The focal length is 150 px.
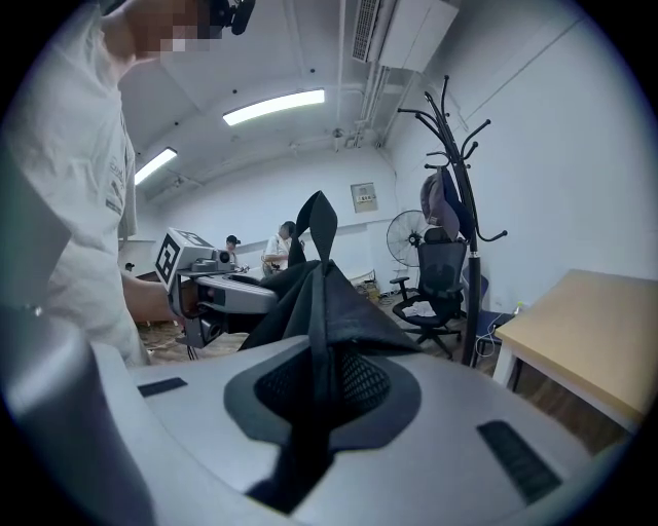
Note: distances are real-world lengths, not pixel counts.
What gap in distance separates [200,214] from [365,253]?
3589mm

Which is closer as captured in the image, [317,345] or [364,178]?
[317,345]

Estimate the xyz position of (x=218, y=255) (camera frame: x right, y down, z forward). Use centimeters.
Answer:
(-16.2, -0.6, 19.5)

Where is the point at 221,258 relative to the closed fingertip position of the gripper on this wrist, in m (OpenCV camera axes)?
(-0.152, -0.054, 0.092)

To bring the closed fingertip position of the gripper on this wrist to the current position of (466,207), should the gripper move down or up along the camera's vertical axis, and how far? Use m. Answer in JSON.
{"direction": "up", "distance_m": 0.256}

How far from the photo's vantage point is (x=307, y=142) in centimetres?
242.8

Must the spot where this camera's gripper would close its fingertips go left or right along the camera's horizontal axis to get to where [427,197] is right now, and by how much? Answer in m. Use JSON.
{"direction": "right", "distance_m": 0.418}

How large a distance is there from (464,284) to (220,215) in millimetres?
3812

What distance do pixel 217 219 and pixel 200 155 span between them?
1303mm

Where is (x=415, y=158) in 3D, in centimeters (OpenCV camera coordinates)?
(129.4, -153.6, 194.5)

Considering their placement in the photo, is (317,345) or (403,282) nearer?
(317,345)

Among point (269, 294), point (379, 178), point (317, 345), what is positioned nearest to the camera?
point (317, 345)

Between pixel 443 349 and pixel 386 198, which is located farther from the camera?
pixel 386 198

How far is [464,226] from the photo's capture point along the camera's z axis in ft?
1.52

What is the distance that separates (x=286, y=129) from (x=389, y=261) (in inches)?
117.99

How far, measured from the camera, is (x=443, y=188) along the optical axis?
1.596 feet

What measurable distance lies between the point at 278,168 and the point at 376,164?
1970 mm

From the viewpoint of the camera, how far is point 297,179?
9.002 ft

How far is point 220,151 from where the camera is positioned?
2.15 metres

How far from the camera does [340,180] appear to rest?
2780 millimetres

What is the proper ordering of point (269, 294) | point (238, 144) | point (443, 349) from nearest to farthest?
point (269, 294) < point (443, 349) < point (238, 144)

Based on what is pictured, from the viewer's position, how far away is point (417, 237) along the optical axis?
187.3 cm

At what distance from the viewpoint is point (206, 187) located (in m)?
2.67

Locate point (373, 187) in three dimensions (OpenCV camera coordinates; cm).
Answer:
(83.8, -140.9, 281.9)

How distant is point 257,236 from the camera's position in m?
2.80

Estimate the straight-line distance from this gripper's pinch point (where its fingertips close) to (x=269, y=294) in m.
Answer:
0.08

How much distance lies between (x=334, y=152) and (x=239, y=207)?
218.8 cm
